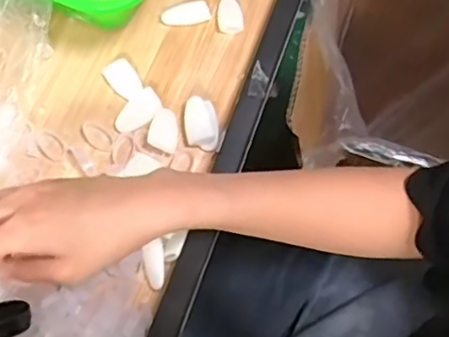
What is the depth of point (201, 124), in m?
0.48
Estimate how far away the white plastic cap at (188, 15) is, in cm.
55.1
